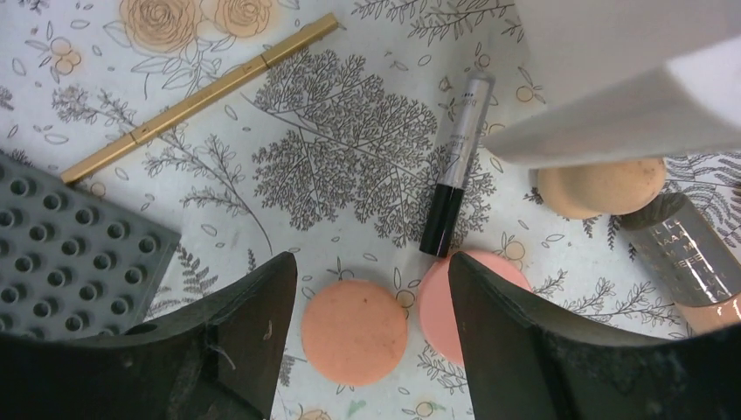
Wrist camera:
Lateral offset direction of the grey studded baseplate seen at (86, 254) relative to the TCP: left or right?
=> Left.
Given the gripper's current pointing direction, how far ahead of the fingertips is the grey studded baseplate seen at (86, 254) in centimetres? Roughly is fine.
=> 2 centimetres.
Where does the matte salmon-pink round disc seen at (353, 323) sit laterally compared with the fingertips in centimetres? Roughly is fine.
=> 1 centimetre to the left.
